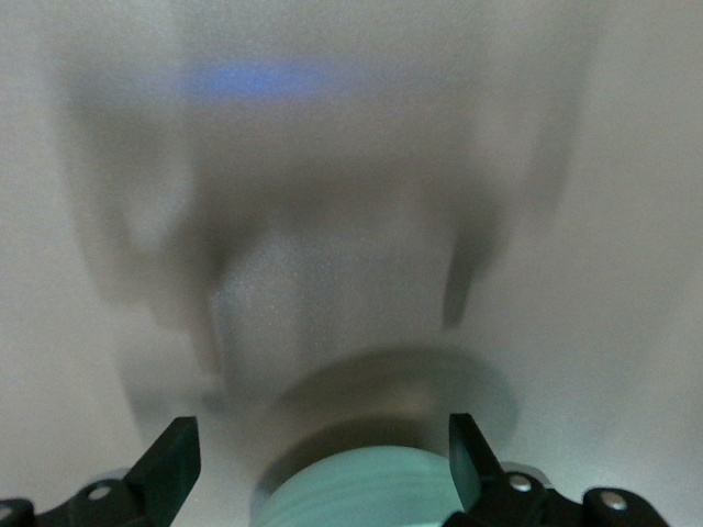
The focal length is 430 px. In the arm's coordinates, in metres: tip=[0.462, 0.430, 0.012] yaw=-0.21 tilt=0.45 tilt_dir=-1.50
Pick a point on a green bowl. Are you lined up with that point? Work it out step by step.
Green bowl: pixel (363, 488)
Going straight down, the gripper lands at: (323, 392)
Offset right in the image ≈ 0.010 m
Offset up in the image ≈ -0.010 m
Image right, in the arm's axes = (cos(yaw), sin(yaw)) = (cos(-0.21), sin(-0.21)) = (0.978, -0.208)
Image up, in the arm's axes = (-sin(yaw), cos(yaw)) = (0.208, 0.978)
Move = offset right × image right + offset up × image up = 0.010 × (0.978, -0.208) + (-0.010) × (0.208, 0.978) = (0.008, -0.012) m
Goal = tip + move = (0.462, 0.430) + (0.008, -0.012) = (0.470, 0.418) m
Length of the move = √(0.008² + (-0.012)²) = 0.014 m
Lined up (within 0.02 m)? 0.014 < 0.02, so yes
